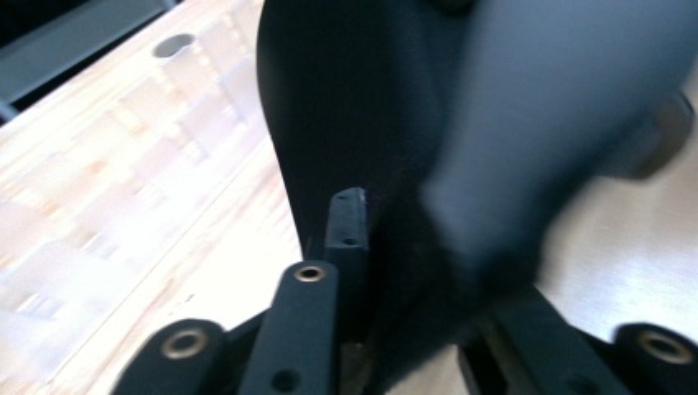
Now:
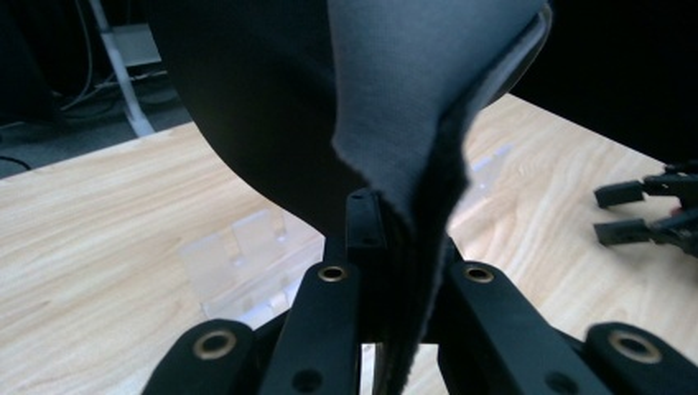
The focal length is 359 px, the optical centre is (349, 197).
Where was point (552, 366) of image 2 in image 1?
on the gripper
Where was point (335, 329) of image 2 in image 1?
on the gripper
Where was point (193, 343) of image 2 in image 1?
on the gripper
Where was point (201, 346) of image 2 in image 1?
on the gripper
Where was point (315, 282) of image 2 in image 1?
on the gripper
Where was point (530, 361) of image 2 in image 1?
on the gripper
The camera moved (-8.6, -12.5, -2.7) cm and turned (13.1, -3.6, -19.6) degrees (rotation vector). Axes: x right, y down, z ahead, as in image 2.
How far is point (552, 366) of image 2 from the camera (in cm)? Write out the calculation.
Same point in image 1: it moves with the camera, so can't triangulate
Depth: about 5.1 cm
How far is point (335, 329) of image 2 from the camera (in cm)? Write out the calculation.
Same point in image 1: it moves with the camera, so can't triangulate
Depth: about 5.9 cm
